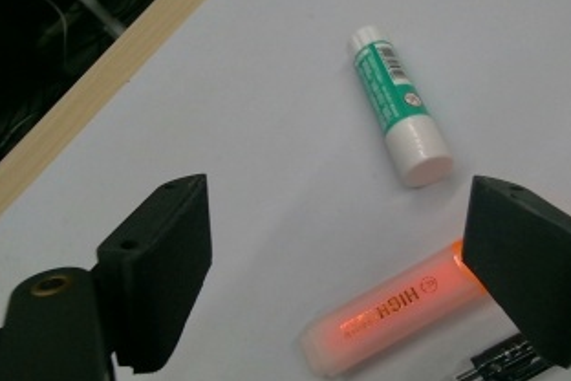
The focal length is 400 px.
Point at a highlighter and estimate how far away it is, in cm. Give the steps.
Location: (416, 297)
Edge pixels: (375, 286), (403, 337)
Size in pixels = sqrt((403 - 375)^2 + (337 - 286)^2) = 58 px
True size: about 2.5 cm
Depth = focal length * true size / size in pixels = 400 * 2.5 / 58 = 17.2 cm
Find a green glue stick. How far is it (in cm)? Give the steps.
Location: (416, 145)
Edge pixels: (378, 115), (417, 95)
Size in pixels = sqrt((417 - 378)^2 + (115 - 95)^2) = 44 px
True size: about 2.2 cm
Depth = focal length * true size / size in pixels = 400 * 2.2 / 44 = 20.0 cm
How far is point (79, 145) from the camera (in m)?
0.311
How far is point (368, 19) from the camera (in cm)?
26.1
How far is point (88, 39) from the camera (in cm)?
142.7
